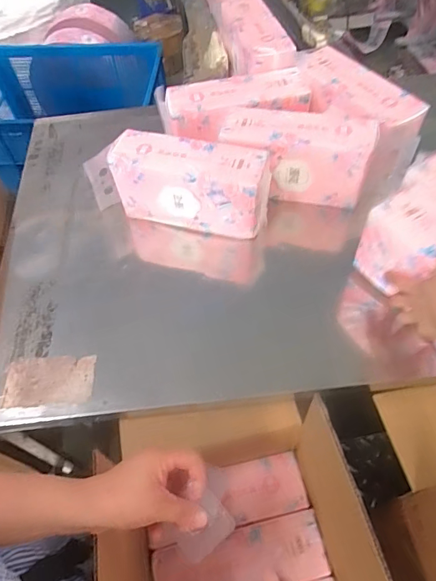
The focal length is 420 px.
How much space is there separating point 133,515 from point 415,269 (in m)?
0.430

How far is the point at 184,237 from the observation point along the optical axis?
76.8cm

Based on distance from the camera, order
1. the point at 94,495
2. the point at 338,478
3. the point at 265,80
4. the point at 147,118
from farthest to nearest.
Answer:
the point at 147,118, the point at 265,80, the point at 338,478, the point at 94,495

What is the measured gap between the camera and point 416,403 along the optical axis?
0.572 m

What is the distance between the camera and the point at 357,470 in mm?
778

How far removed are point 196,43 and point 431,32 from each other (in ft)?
4.248

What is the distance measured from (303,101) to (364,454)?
2.167ft

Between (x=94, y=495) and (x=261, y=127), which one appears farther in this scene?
(x=261, y=127)

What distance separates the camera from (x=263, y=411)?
1.931 feet

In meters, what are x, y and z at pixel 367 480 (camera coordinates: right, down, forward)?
(0.274, 0.349, 0.762)

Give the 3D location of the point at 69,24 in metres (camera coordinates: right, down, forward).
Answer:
(-0.653, -1.165, 1.822)

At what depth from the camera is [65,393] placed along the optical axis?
58.8 centimetres

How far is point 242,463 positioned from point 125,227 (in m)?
0.477

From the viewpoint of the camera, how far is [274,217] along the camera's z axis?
0.802 metres

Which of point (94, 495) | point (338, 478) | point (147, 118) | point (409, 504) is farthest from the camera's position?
point (147, 118)

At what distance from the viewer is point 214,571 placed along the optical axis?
596mm

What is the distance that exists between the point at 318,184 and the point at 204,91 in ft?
0.882

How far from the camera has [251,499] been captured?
0.647 m

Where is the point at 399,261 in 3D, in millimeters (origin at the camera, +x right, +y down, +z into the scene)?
(238, -38, 547)

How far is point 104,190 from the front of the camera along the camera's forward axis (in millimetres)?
758

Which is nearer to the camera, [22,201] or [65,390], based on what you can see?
[65,390]

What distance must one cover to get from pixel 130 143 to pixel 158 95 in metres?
0.120
